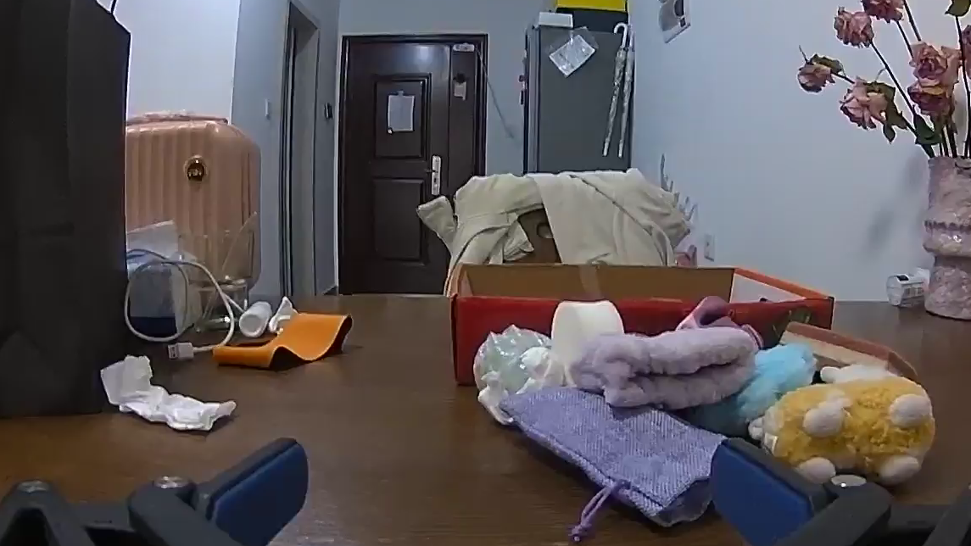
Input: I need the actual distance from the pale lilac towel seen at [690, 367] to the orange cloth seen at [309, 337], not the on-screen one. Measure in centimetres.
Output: Around 37.9 centimetres
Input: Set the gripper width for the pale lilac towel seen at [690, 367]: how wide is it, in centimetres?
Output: Around 4.2 centimetres
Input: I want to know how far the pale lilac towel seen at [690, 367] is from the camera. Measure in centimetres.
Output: Around 34.5 centimetres
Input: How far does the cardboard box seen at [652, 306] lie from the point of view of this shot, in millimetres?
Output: Around 499 millimetres
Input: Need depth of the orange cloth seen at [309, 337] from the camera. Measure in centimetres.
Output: Around 58.4 centimetres
